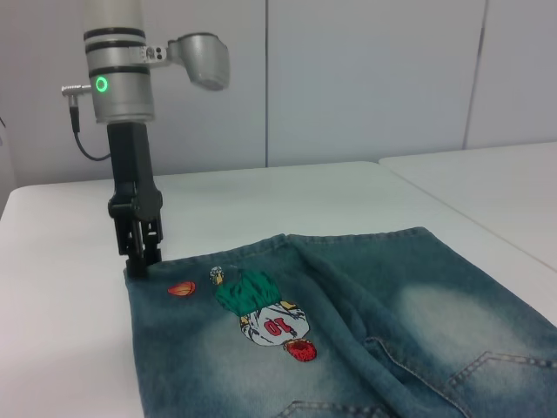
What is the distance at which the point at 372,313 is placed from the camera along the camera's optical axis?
0.481 meters

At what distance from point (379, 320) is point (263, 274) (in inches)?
5.42

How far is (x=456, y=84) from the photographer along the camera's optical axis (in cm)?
92.6

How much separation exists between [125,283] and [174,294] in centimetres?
5.7

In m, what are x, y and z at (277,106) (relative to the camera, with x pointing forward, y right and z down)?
(0.858, -0.011, -0.169)

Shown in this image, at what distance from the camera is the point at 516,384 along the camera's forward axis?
0.409 meters

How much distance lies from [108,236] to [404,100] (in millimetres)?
548

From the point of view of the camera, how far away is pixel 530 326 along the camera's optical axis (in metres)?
0.477

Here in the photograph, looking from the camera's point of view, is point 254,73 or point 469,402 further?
point 254,73

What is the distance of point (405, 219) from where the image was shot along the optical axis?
69.4 cm

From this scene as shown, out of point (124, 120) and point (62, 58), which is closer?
point (124, 120)

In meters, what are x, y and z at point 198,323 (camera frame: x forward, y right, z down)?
(0.475, -0.076, 0.102)

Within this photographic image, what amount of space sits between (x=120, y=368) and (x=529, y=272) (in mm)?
426

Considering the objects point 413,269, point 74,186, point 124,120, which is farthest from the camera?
point 74,186

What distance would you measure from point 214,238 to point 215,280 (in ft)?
0.332

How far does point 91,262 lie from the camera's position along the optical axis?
577 mm

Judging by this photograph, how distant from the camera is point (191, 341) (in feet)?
1.480

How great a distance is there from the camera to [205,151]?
857 millimetres

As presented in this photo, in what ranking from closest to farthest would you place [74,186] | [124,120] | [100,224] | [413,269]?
[124,120] < [413,269] < [100,224] < [74,186]

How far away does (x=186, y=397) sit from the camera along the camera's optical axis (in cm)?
39.1

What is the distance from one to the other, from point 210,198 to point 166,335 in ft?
1.044

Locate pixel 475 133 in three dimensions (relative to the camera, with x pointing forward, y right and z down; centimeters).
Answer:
(97.6, 35.3, -14.1)
